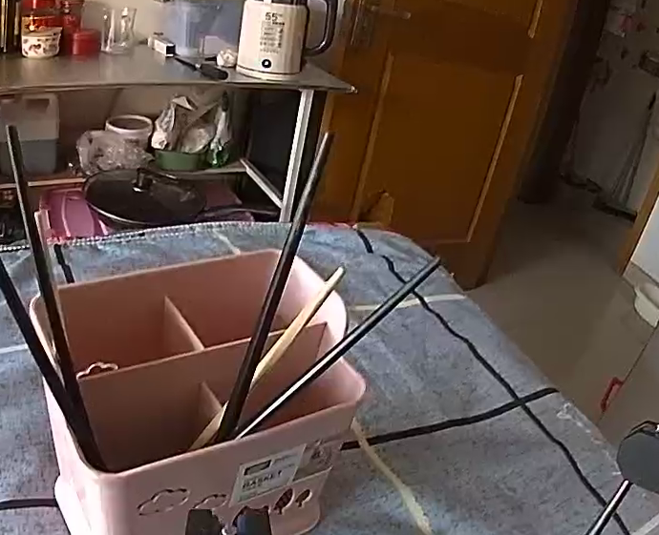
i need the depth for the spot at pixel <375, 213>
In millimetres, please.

1762mm

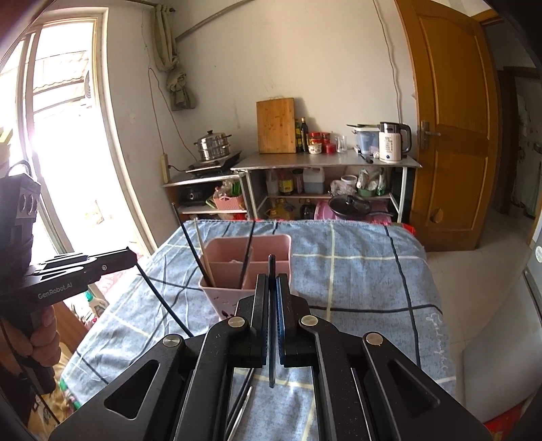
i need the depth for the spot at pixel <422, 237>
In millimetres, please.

1272mm

